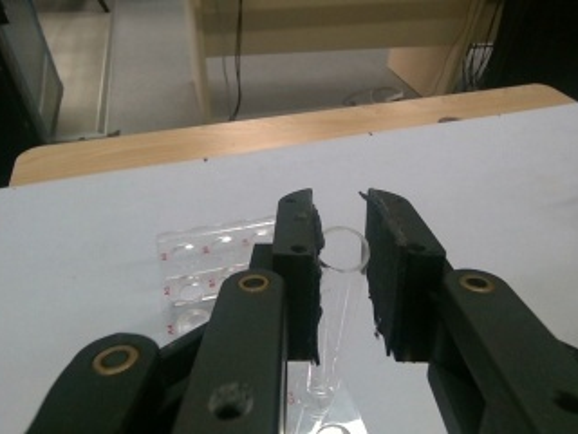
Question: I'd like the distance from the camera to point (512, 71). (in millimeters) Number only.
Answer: 1384

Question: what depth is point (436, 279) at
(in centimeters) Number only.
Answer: 7.8

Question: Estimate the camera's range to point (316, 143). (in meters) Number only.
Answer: 0.453

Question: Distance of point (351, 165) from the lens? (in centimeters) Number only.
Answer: 42.5

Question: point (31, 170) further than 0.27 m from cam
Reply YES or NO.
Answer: YES

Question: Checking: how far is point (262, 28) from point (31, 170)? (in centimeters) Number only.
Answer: 120.3

